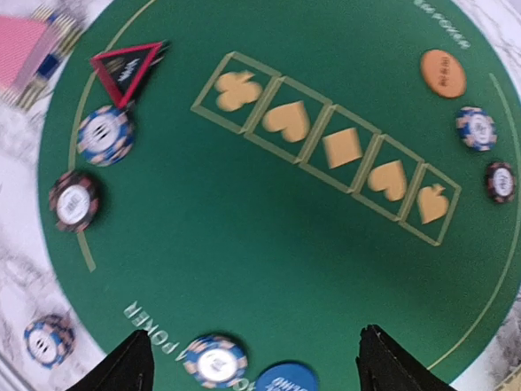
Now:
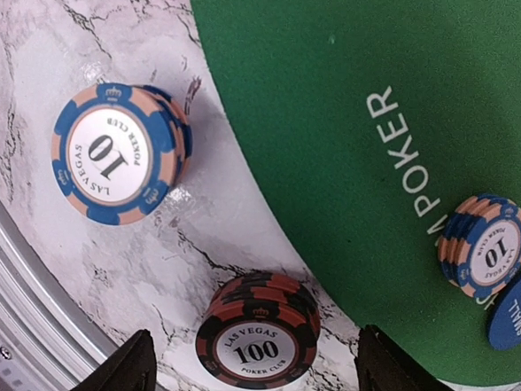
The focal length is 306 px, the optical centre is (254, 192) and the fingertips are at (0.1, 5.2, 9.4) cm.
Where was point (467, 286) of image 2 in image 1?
[206, 383]
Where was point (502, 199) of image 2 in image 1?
[210, 338]
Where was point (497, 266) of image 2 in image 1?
[223, 370]
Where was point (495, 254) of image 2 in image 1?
[217, 365]
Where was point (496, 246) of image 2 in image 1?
[216, 361]
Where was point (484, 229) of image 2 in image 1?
[199, 355]
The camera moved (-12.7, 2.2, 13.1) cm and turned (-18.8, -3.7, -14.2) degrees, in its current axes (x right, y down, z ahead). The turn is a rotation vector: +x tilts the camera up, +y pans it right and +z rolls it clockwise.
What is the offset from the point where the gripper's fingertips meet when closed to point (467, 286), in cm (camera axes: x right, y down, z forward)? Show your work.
Same point in image 1: (206, 383)
Lens distortion: too large to triangulate
Depth ≈ 9.4 cm
Right of the camera ≈ 8.2 cm
Down from the camera ≈ 3.6 cm
Offset = (right, down, depth) - fingertips = (8.2, 3.6, 9.4) - (0.1, 5.2, 9.4) = (8.1, -1.6, 0.0) cm
Between the fingers? no
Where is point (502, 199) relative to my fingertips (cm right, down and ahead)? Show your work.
Same point in image 1: (210, 338)
Lens distortion: too large to triangulate
Depth ≈ 8.9 cm
Right of the camera ≈ 9.4 cm
Down from the camera ≈ 0.2 cm
Offset = (right, down, depth) - fingertips = (9.4, 0.2, 8.9) - (0.1, 5.2, 9.4) = (9.3, -5.0, -0.5) cm
Between the fingers? no
